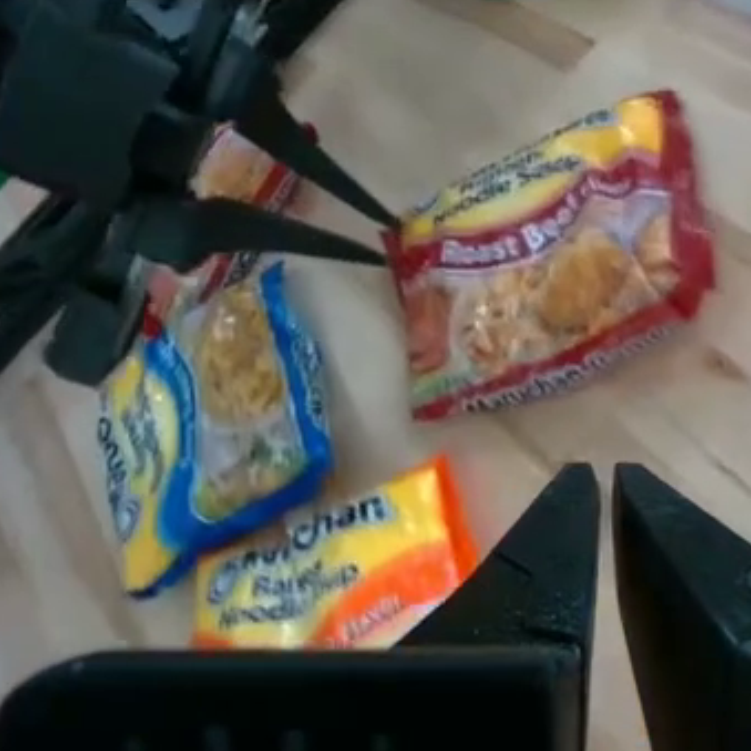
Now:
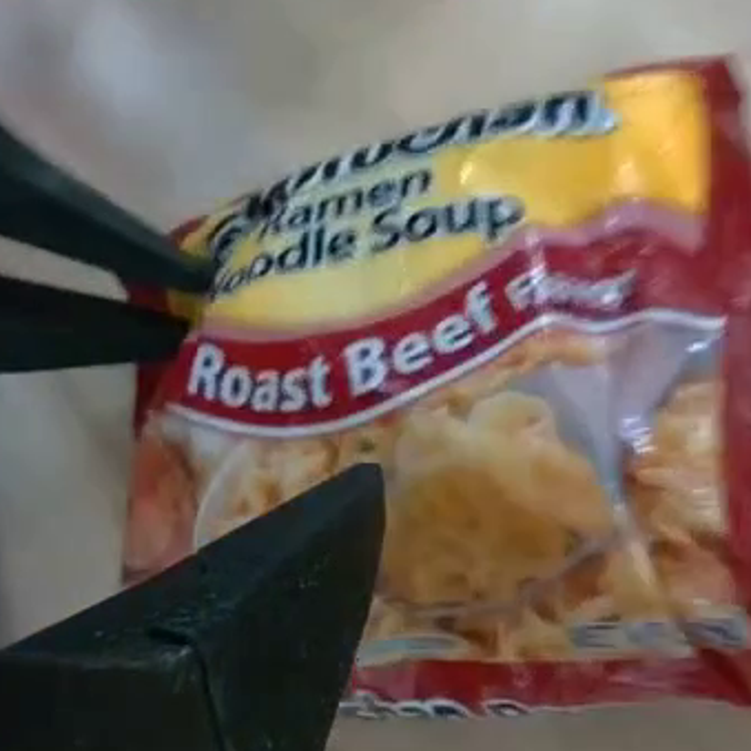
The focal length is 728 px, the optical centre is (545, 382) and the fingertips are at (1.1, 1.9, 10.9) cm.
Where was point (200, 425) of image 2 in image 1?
[450, 274]
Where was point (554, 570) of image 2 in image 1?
[609, 286]
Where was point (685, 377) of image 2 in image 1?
[655, 214]
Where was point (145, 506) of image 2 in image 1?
[418, 322]
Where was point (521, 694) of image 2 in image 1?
[600, 347]
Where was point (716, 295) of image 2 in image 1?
[668, 184]
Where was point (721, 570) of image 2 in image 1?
[670, 270]
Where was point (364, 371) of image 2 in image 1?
[532, 238]
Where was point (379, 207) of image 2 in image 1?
[518, 168]
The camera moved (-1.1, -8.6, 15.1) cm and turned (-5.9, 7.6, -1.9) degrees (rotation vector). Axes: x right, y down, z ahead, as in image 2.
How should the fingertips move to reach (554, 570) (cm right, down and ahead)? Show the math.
Same point in image 1: (609, 286)
Lens distortion: small
With the camera's turn undone = (609, 286) rotated by (5.9, -7.6, 1.9) degrees = (517, 209)
Shift in y = 209 - 570 = -361 px
Pixels from centre = 209 - 382 = -173 px
Depth = (focal length * move down - pixels from centre * move ahead) / shift = (728 * (-8.6) - (-173) * 15.1) / (-361) = (-6260.8 - (-2612.3)) / (-361) = -3648.5 / (-361) = 10.1 cm
Right of the camera = (x - centre x) * depth / focal length = (554 - 545) * 10.1 / 728 = 0.1 cm
Down from the camera = (y - centre y) * depth / focal length = (570 - 382) * 10.1 / 728 = 2.6 cm
From the fingertips = (right, down, depth) - fingertips = (0.1, 2.6, 10.1) - (1.1, 1.9, 10.9) = (-1.0, 0.7, -0.8) cm
Between the fingers? yes
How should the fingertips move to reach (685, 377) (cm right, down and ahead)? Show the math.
Same point in image 1: (655, 214)
Lens distortion: small
With the camera's turn undone = (655, 214) rotated by (5.9, -7.6, 1.9) degrees = (566, 138)
Shift in y = 138 - 377 = -239 px
Pixels from centre = 138 - 382 = -244 px
Depth = (focal length * move down - pixels from centre * move ahead) / shift = (728 * (-8.6) - (-244) * 15.1) / (-239) = (-6260.8 - (-3684.4)) / (-239) = -2576.4 / (-239) = 10.8 cm
Right of the camera = (x - centre x) * depth / focal length = (685 - 545) * 10.8 / 728 = 2.1 cm
Down from the camera = (y - centre y) * depth / focal length = (377 - 382) * 10.8 / 728 = -0.1 cm
From the fingertips = (right, down, depth) - fingertips = (2.1, -0.1, 10.8) - (1.1, 1.9, 10.9) = (1.0, -2.0, -0.1) cm
Between the fingers? no
